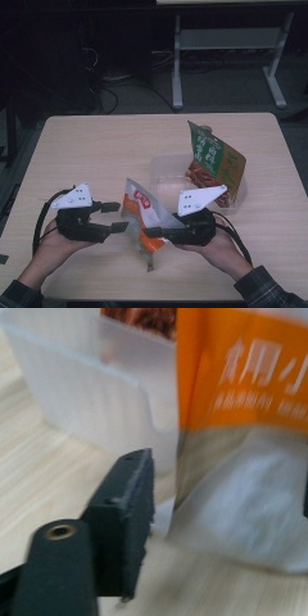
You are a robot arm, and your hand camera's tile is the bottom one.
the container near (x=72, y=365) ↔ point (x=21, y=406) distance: 11.7 cm
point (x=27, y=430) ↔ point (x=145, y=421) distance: 12.1 cm
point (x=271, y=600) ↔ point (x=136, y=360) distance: 22.2 cm
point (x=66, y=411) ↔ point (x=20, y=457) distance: 5.0 cm
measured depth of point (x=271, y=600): 18.8 cm
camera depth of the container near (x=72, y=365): 20.0 cm
